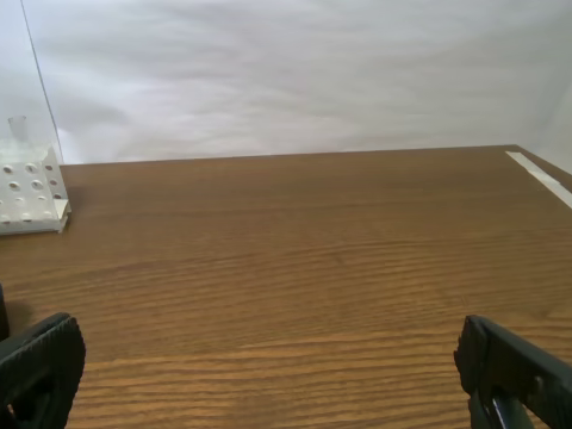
(1) Estimate the distance from the camera to pixel <538, 268>.
(A) 19.6 cm
(B) 42.0 cm
Solution: (B) 42.0 cm
(2) i need the depth for pixel <485, 199>
(A) 85.0 cm
(B) 54.5 cm
Solution: (B) 54.5 cm
(3) So how far away from us is pixel <117, 292> in this picture?
(A) 77.6 cm
(B) 35.7 cm
Solution: (B) 35.7 cm
(4) camera-to-pixel <538, 112> minus camera-to-pixel <101, 198>?
(A) 19.4 cm
(B) 11.9 cm
(C) 31.5 cm
(D) 7.4 cm
Solution: (A) 19.4 cm
(5) Judge whether pixel <433, 98> lies more than 130 cm away from the camera.
(A) Yes
(B) No
Solution: (B) No
(6) From where this photo was taken, how far away is pixel <316, 31>?
(A) 101.2 cm
(B) 55.7 cm
Solution: (B) 55.7 cm
